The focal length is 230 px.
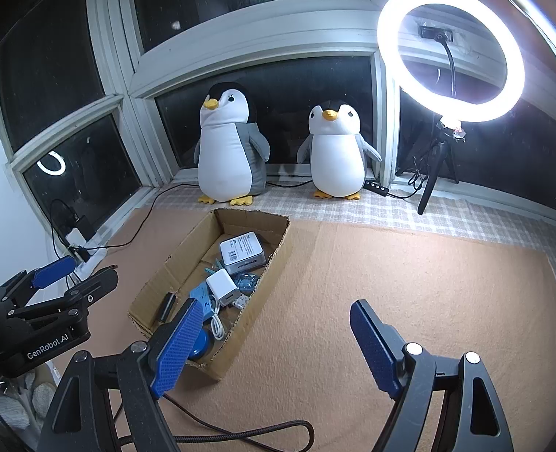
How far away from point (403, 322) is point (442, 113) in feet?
1.233

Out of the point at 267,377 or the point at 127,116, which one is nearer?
the point at 267,377

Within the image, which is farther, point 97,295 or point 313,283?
point 313,283

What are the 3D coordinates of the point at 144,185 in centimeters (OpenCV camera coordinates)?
(-48.1, -15.6, 70.9)

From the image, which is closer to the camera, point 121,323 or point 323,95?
point 121,323

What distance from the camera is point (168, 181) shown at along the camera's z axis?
73.4cm

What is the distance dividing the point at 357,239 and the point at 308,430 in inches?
12.40

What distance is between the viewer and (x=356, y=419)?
0.172 metres

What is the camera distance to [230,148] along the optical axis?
477 millimetres

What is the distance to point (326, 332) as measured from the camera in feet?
0.881

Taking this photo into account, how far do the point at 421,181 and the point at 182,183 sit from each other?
2.293 ft

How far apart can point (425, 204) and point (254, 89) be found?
483 millimetres

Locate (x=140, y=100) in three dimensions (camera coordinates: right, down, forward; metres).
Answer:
(-0.430, -0.409, 0.536)

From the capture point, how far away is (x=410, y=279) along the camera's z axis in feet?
0.997

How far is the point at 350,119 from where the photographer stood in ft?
1.265

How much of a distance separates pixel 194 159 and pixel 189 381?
0.518 m

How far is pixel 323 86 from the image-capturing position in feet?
1.447

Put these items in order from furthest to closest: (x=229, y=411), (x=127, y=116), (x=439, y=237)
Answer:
(x=127, y=116)
(x=439, y=237)
(x=229, y=411)

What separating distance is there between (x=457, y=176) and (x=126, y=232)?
92.2cm

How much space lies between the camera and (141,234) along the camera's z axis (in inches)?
20.52

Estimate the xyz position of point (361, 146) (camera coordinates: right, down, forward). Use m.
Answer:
(0.171, -0.165, 0.419)

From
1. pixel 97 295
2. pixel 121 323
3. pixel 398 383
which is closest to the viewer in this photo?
pixel 398 383

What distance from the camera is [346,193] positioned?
18.55 inches
